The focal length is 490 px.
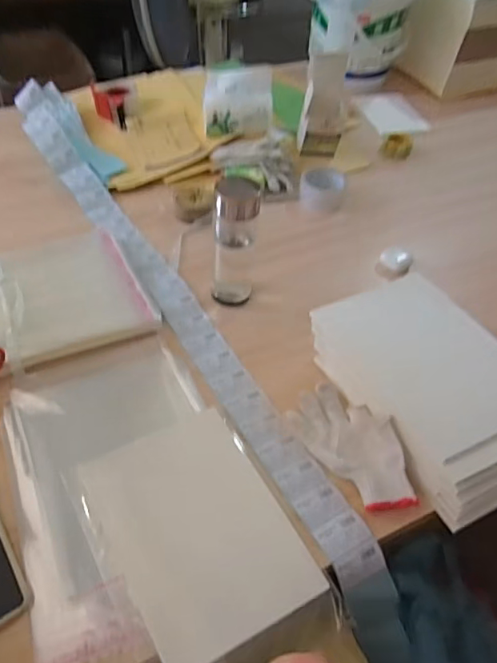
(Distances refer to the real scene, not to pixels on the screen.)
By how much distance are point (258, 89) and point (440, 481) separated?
89.4 centimetres

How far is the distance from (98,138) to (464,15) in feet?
2.993

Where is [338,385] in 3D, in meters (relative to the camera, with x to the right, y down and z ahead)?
(0.124, 0.078, 0.680)

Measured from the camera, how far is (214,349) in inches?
28.23

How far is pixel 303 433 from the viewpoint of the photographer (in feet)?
2.020

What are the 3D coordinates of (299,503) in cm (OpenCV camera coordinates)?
(6.0, 20.5, 56.3)

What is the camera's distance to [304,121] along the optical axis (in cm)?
108.2

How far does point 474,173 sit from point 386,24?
43.0cm

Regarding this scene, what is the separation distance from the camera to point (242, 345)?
77.5 centimetres

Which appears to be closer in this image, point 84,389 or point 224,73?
point 84,389

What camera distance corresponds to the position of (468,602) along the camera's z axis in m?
1.016

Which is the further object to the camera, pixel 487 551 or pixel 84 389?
pixel 487 551

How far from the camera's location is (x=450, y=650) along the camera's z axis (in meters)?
0.901

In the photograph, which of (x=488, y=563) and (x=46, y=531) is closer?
(x=46, y=531)

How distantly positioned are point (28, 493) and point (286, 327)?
465 millimetres

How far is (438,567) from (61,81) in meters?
2.522

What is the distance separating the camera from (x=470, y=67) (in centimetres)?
141.0

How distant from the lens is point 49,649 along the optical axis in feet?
1.421

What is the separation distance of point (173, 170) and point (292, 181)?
24.0 centimetres

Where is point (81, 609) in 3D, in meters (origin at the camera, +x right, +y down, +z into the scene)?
(-0.171, 0.284, 0.459)

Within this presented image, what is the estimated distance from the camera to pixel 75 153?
0.998m

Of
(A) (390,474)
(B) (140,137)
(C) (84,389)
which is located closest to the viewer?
(A) (390,474)

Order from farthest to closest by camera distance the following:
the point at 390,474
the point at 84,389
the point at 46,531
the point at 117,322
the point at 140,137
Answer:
the point at 140,137
the point at 117,322
the point at 84,389
the point at 390,474
the point at 46,531
